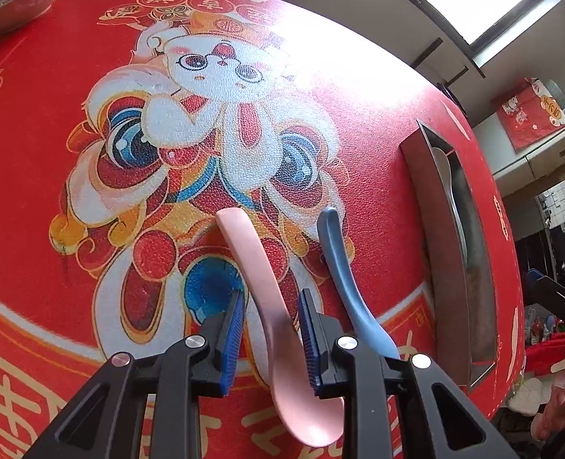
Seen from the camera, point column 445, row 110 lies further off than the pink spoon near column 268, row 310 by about 14.0 inches.
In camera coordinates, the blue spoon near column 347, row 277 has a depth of 6.1 inches.
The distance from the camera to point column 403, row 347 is 6.6 inches.
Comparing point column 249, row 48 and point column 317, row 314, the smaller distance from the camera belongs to point column 317, row 314.
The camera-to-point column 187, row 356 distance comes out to 2.7 inches.
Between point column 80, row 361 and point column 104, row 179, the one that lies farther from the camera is point column 104, row 179.
